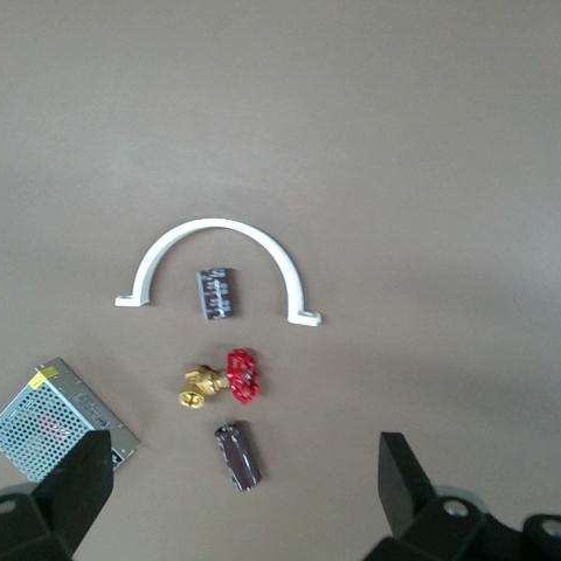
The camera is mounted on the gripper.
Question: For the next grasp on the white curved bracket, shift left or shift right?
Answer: right

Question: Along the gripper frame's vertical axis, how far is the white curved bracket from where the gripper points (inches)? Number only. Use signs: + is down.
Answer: -0.5

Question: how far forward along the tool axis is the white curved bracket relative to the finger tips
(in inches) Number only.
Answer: 10.1

